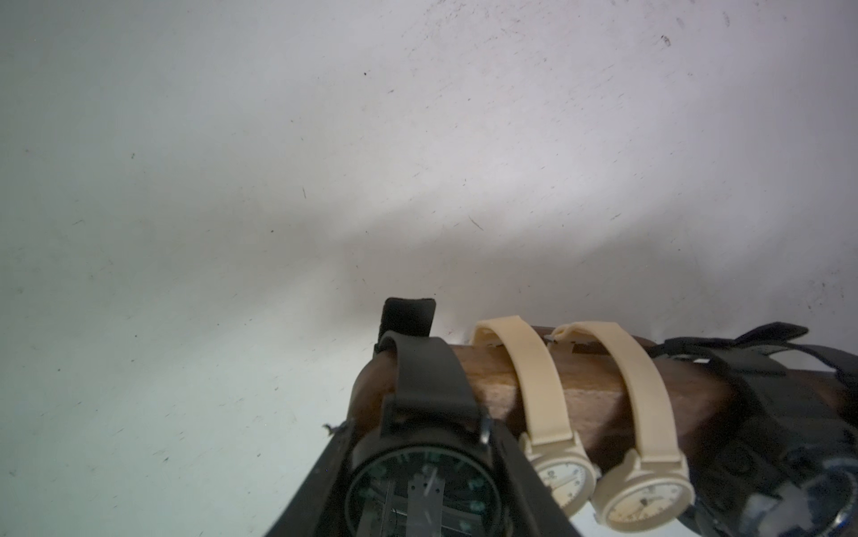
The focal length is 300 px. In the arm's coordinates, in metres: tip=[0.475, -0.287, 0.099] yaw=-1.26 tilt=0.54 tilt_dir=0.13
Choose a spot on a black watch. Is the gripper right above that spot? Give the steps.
Black watch: pixel (423, 493)
Where the gripper would land: (424, 435)
Error right in the image: about -0.002 m
Error up in the image: about -0.004 m
Image right, in the arm's axes = (cos(yaw), sin(yaw)) = (cos(-1.26), sin(-1.26)) = (0.306, -0.952)
Image up, in the arm's axes = (-sin(yaw), cos(yaw)) = (0.952, 0.306)
Move = error right * image right + error up * image up = -0.002 * (0.306, -0.952) + (-0.004) * (0.952, 0.306) = (-0.004, 0.001) m
New position = tip + move = (0.475, -0.287) + (-0.004, 0.001) = (0.471, -0.286) m
Distance to move = sqrt((-0.004)^2 + 0.001^2) = 0.004 m
Lined up (within 0.02 m)? 0.004 < 0.02, so yes
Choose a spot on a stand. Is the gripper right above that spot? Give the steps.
Stand: pixel (501, 385)
Where the gripper would land: (424, 435)
Error right in the image: about 0.026 m
Error up in the image: about 0.013 m
Image right, in the arm's axes = (cos(yaw), sin(yaw)) = (cos(-1.26), sin(-1.26)) = (0.306, -0.952)
Image up, in the arm's axes = (-sin(yaw), cos(yaw)) = (0.952, 0.306)
Move = error right * image right + error up * image up = 0.026 * (0.306, -0.952) + 0.013 * (0.952, 0.306) = (0.020, -0.021) m
New position = tip + move = (0.475, -0.287) + (0.020, -0.021) = (0.495, -0.308) m
Distance to move = sqrt(0.020^2 + (-0.021)^2) = 0.029 m
Lined up (within 0.02 m)? 0.029 >= 0.02, so no
